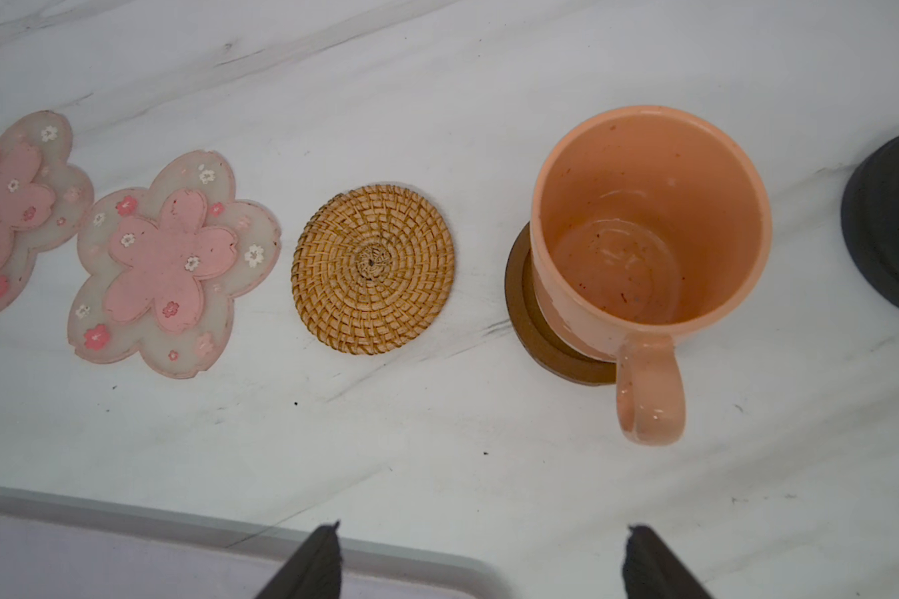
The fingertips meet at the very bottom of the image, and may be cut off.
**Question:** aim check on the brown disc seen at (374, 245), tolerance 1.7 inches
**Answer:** No

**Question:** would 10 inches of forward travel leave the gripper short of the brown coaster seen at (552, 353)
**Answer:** No

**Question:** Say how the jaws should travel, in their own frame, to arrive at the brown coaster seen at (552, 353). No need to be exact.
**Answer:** In the end effector's own frame, reaching the brown coaster seen at (552, 353) takes a move of 2 inches to the right, 2 inches down and 6 inches forward.

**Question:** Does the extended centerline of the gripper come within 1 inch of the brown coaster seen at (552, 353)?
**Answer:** No

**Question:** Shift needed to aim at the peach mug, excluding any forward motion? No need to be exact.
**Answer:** The move is 3 inches to the right and 1 inch up.

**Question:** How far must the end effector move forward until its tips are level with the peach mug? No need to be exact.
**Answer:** Still 7 inches.

